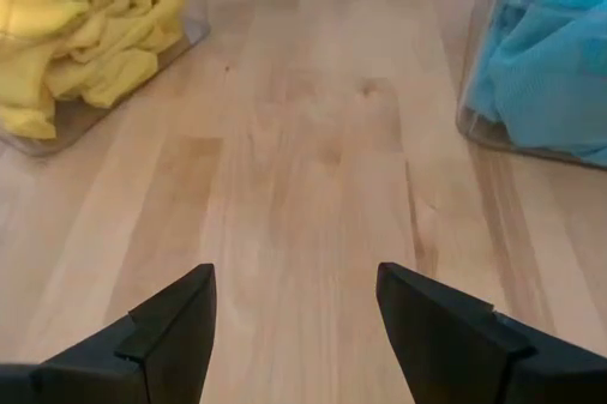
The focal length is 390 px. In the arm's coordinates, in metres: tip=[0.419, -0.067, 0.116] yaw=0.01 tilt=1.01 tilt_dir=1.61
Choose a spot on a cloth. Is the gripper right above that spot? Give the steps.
Cloth: pixel (557, 79)
Spot straight below the gripper: (290, 393)
Error right in the picture ≈ 0.161 m
Error up in the picture ≈ 0.149 m
Picture right, in the arm's axes = (cos(yaw), sin(yaw)) = (cos(0.01), sin(0.01)) = (1.000, 0.010)
Picture up, in the arm's axes = (-sin(yaw), cos(yaw)) = (-0.010, 1.000)
Move = error right × picture right + error up × picture up = 0.161 × (1.000, 0.010) + 0.149 × (-0.010, 1.000) = (0.160, 0.151) m
Goal = tip + move = (0.419, -0.067) + (0.160, 0.151) = (0.579, 0.084) m
Distance to move = √(0.160² + 0.151²) = 0.220 m
Lined up (within 0.02 m)? 0.220 ≥ 0.02, so no
